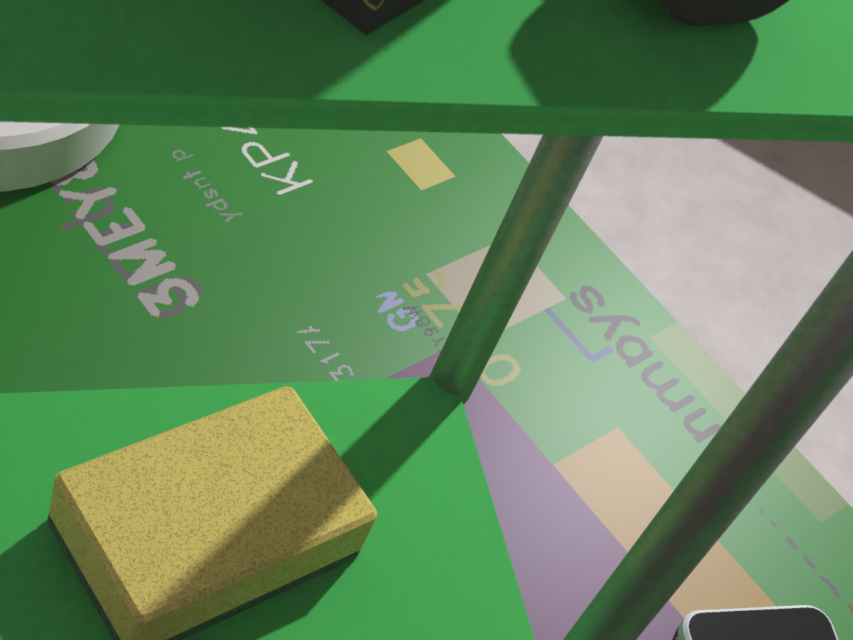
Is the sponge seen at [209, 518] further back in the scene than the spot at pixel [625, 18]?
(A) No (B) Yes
B
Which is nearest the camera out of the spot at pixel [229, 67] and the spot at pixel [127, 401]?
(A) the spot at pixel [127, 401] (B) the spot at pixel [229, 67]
B
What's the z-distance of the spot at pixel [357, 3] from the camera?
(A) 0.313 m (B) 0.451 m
A
